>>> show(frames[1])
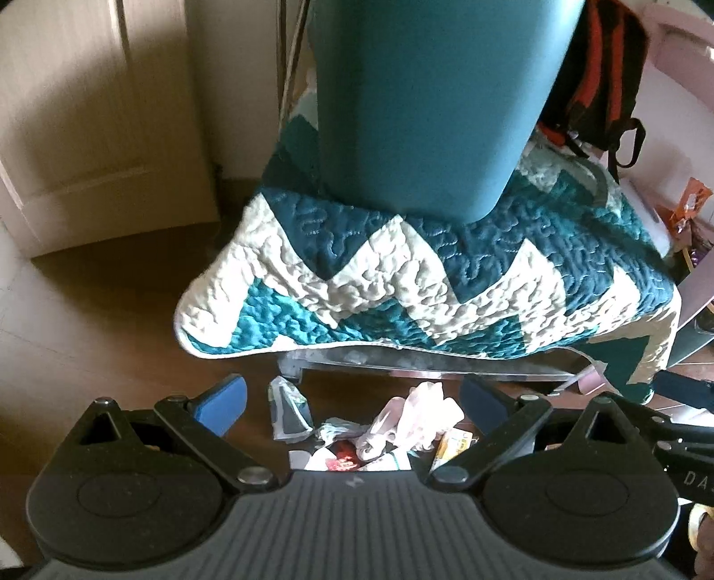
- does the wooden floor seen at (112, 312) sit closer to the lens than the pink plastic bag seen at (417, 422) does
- no
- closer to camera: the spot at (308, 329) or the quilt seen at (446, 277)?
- the quilt seen at (446, 277)
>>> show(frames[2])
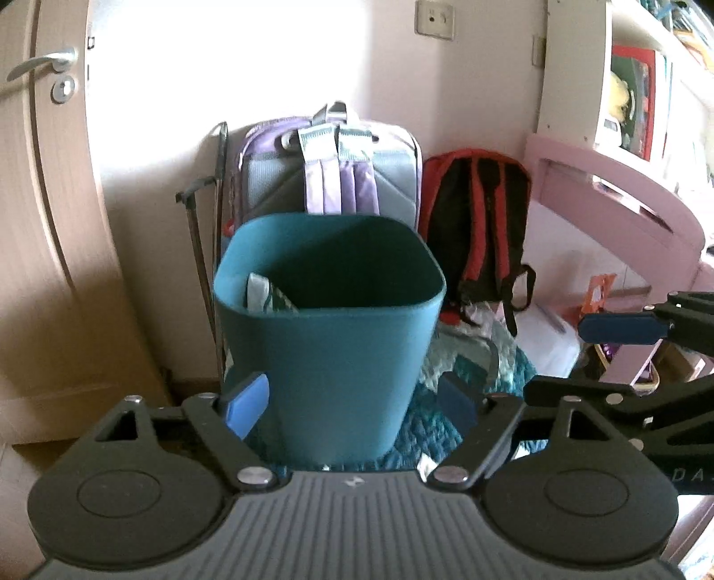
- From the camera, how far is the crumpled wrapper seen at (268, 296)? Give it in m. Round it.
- about 0.41m
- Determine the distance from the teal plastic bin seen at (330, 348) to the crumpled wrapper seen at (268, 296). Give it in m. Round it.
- about 0.16m
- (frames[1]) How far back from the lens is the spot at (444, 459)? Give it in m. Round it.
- about 0.51m
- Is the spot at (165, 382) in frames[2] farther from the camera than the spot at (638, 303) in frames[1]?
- yes
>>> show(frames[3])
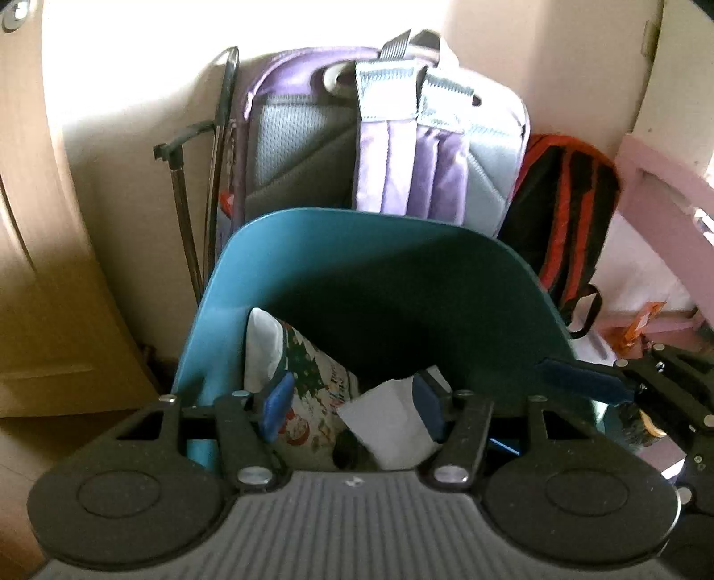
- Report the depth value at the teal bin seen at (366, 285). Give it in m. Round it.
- about 0.30m
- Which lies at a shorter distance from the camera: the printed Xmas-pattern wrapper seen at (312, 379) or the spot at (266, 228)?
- the spot at (266, 228)
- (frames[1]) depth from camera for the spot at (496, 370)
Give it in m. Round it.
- about 0.54m
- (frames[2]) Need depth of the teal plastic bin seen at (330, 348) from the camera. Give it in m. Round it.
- about 0.28m
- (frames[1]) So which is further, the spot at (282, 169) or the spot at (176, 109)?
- the spot at (176, 109)
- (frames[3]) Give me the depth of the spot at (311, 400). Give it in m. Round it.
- about 0.27m
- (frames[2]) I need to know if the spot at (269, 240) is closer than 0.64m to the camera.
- yes
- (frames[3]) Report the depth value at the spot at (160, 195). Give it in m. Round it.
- about 0.47m
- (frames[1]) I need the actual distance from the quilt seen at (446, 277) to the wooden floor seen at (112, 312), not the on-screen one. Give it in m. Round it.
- about 0.77m
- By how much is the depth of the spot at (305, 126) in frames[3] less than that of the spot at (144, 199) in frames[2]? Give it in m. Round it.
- 0.36m
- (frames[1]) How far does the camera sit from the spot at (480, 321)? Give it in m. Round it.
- about 0.37m
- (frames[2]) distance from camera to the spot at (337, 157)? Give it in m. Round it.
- about 0.45m
